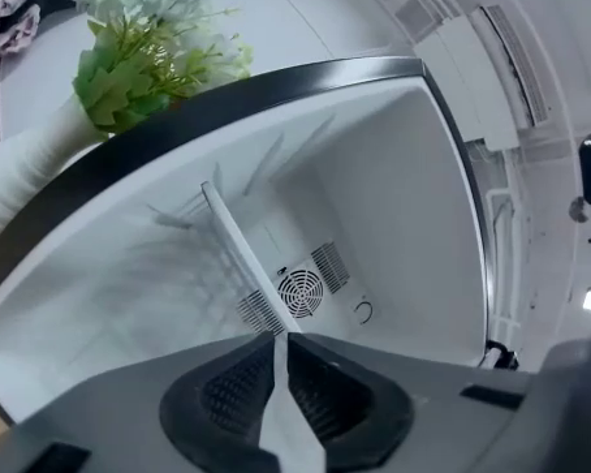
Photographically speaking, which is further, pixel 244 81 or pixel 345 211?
pixel 345 211

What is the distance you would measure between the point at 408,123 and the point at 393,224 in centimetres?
12.4

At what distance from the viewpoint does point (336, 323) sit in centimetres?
33.6

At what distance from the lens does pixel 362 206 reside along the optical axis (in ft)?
0.86

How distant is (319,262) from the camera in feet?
1.05

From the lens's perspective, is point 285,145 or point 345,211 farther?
point 345,211

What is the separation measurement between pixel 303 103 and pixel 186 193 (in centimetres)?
8.2

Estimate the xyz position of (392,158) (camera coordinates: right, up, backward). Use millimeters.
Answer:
(103, 82, -189)

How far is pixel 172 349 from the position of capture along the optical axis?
0.775 ft

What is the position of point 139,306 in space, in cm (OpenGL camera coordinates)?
(-21.5, -9.9, -21.9)

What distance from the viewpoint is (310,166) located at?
0.30 meters

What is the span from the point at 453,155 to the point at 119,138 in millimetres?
231

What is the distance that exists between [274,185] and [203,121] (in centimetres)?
21.6

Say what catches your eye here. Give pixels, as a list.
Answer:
- shelf (238, 254)

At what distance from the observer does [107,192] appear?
2.28 inches

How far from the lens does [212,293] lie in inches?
10.30

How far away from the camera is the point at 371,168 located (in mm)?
216

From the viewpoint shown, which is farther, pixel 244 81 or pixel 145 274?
pixel 145 274
